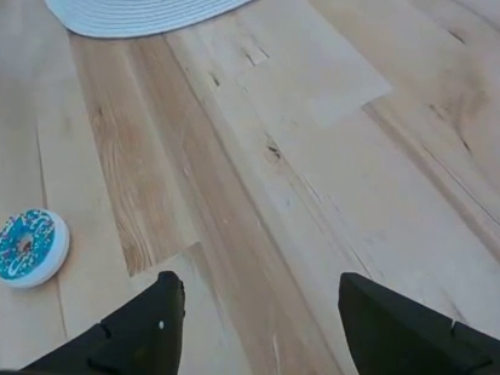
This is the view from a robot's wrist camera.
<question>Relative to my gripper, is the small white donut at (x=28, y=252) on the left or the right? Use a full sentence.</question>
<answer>The small white donut at (x=28, y=252) lies to the gripper's left.</answer>
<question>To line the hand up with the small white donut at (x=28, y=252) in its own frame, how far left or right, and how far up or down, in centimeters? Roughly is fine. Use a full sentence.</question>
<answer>The in-plane displacement from the gripper axis to the small white donut at (x=28, y=252) amounts to 12 cm to the left and 4 cm down.</answer>
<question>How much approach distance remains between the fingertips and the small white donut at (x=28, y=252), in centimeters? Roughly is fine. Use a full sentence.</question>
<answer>The fingertips would draw level with the small white donut at (x=28, y=252) after a forward move of 11 cm.</answer>
